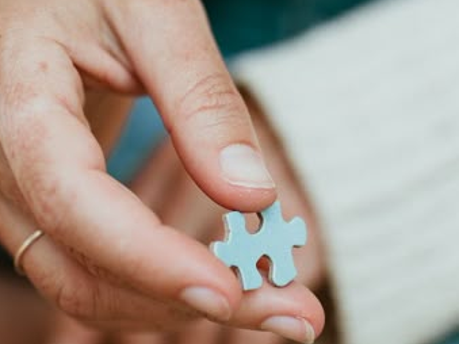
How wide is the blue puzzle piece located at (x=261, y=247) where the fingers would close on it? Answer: 2.2 cm
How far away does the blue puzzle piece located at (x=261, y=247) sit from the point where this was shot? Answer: 36.8 cm
